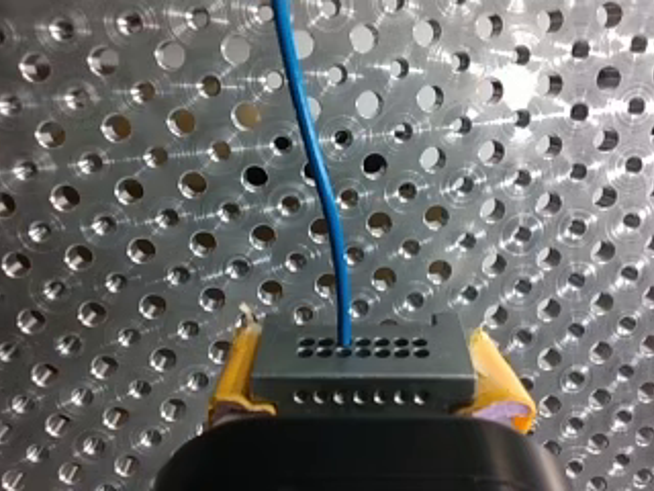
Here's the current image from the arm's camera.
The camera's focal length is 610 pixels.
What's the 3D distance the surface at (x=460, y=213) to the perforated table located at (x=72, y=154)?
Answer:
0.128 m
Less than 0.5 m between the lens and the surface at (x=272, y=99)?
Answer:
yes
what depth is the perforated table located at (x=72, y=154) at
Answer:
0.199 m
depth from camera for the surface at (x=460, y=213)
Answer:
0.212 m
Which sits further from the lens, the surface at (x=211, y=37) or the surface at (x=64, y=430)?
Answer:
the surface at (x=64, y=430)
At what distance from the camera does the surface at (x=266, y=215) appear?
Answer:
0.208 m
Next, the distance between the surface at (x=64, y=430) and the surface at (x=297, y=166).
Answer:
0.127 m
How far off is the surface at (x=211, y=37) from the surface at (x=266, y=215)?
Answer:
0.058 m
